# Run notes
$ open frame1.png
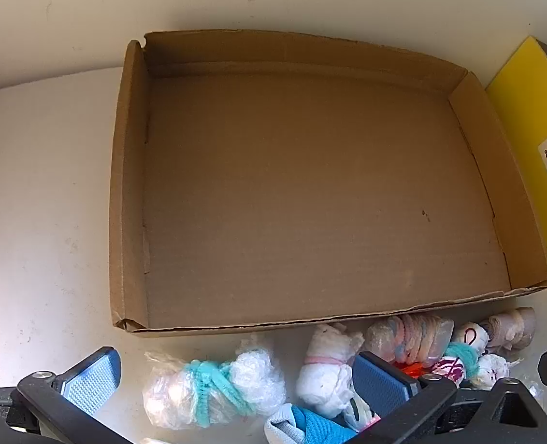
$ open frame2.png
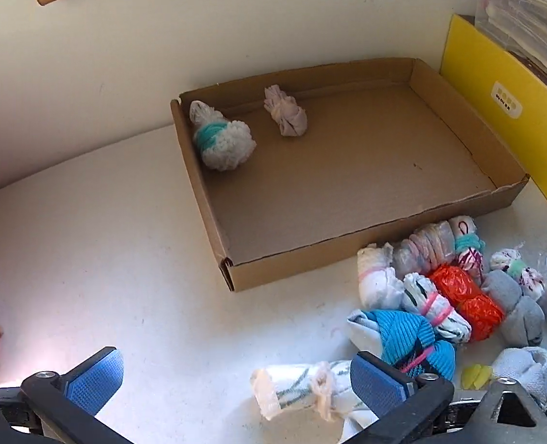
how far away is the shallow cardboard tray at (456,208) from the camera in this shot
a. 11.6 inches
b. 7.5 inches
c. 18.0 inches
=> a.
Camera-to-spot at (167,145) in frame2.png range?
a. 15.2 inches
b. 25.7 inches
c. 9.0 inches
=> a.
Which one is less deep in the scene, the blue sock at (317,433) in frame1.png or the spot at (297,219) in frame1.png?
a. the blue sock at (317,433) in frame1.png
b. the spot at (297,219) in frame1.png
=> a.
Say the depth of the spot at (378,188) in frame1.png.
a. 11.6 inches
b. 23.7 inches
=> a.
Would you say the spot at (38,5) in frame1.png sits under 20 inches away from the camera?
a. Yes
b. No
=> a.
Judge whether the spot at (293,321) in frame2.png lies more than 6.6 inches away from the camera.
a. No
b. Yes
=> b.
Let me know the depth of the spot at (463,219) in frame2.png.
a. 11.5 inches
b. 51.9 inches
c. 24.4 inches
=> a.
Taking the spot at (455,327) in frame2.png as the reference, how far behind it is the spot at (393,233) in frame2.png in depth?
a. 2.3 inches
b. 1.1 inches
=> a.
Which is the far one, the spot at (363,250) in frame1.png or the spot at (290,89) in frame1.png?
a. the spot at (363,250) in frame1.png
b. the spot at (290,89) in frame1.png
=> b.
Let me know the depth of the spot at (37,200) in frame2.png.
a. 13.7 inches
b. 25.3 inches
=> a.
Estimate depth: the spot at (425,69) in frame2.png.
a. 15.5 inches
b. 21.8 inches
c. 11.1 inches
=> a.
